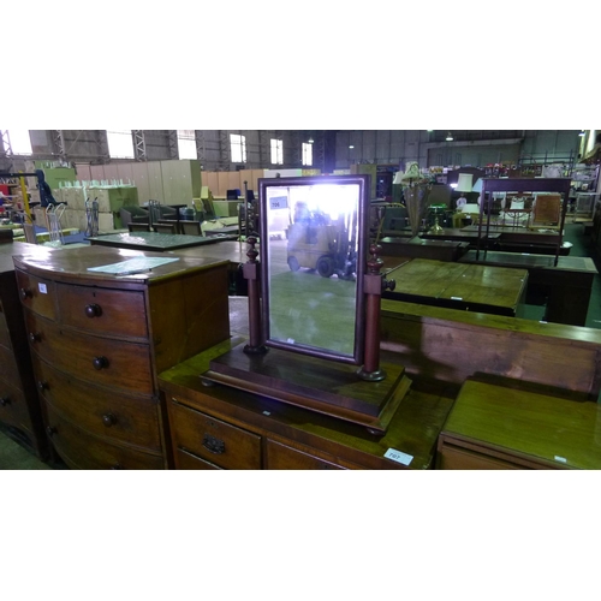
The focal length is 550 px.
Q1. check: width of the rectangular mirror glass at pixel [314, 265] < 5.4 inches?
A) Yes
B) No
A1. B

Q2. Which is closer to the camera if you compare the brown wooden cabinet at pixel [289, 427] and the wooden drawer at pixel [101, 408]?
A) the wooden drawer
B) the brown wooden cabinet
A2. B

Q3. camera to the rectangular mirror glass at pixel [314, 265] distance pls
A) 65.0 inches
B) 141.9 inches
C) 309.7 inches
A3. A

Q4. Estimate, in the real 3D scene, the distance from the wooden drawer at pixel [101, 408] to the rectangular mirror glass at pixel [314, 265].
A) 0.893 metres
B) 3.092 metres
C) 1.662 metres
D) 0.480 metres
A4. A

